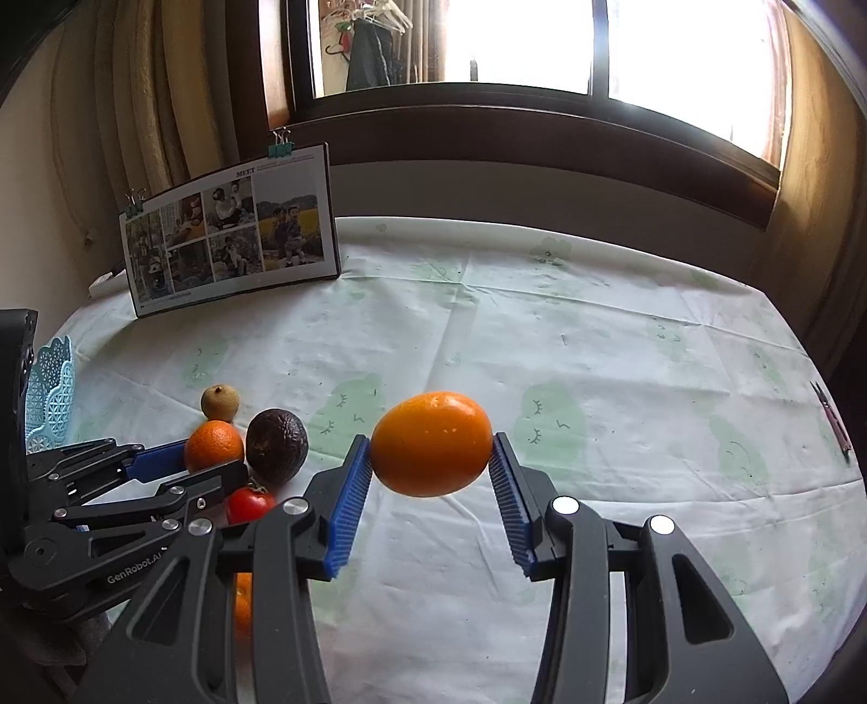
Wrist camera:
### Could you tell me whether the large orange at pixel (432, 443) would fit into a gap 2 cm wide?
Nope.

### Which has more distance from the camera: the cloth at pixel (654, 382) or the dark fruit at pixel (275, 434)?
The cloth is the more distant one.

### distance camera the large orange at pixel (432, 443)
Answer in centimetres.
10.2 cm or so.

